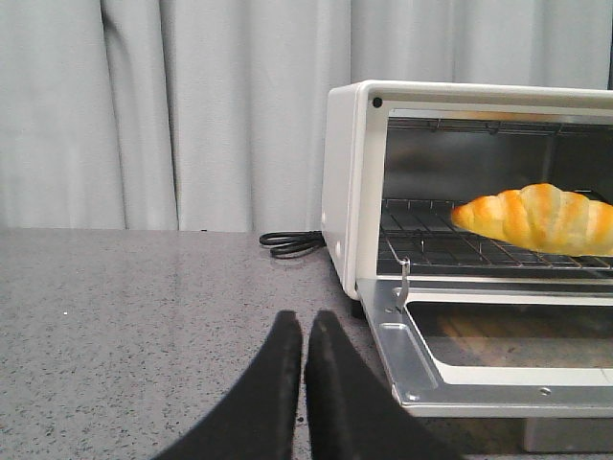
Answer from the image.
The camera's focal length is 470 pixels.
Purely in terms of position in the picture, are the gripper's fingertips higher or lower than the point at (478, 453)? higher
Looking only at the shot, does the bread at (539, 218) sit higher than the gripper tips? yes
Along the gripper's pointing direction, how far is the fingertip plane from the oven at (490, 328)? 25.1 cm
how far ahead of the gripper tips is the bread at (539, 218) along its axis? 24.1 cm
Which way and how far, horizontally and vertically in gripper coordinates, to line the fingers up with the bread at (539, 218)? right by 18.3 cm, then down by 6.1 cm
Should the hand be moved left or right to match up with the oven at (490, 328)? right
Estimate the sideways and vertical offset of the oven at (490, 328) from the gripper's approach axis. right by 16.3 cm, then down by 16.8 cm
